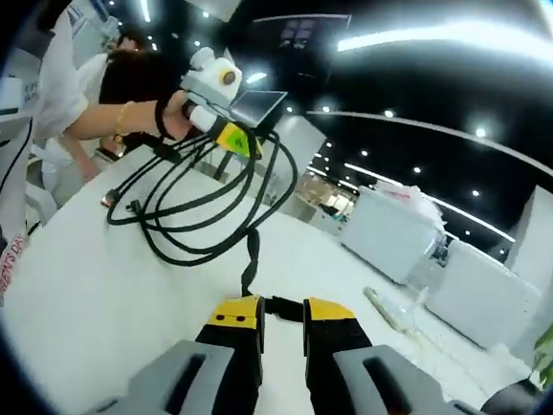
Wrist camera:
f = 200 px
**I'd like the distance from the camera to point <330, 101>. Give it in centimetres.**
376.3

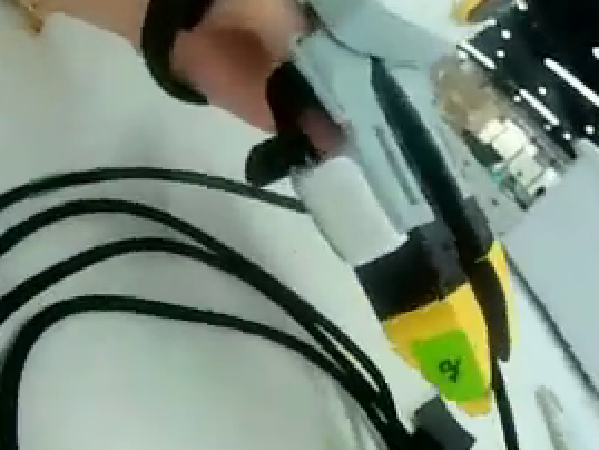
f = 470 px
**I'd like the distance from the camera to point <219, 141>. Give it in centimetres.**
29.1

